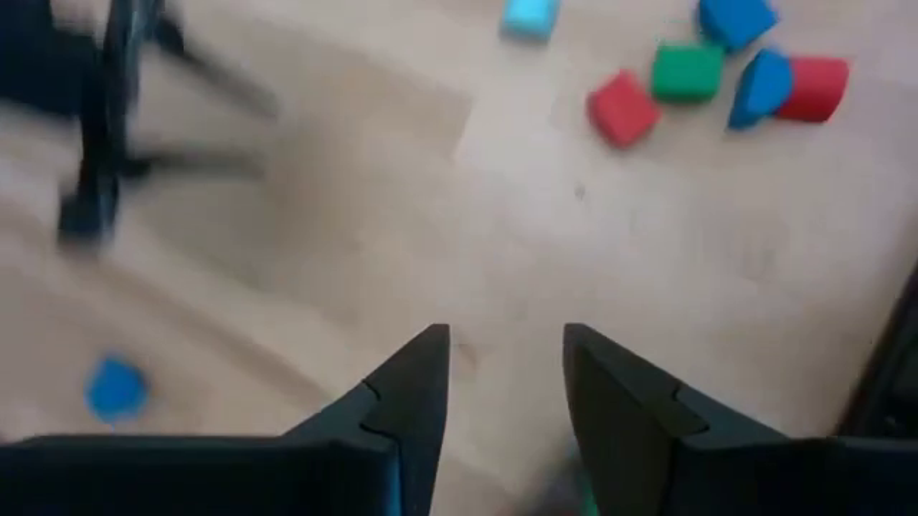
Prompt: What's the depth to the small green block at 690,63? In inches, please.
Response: Close to 11.0 inches.

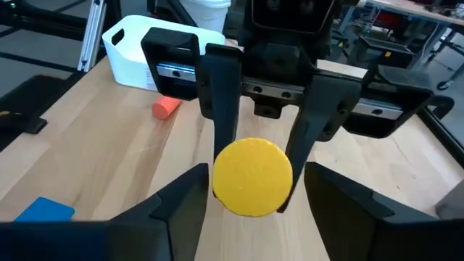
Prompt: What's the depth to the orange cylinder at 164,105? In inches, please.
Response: Close to 14.3 inches.

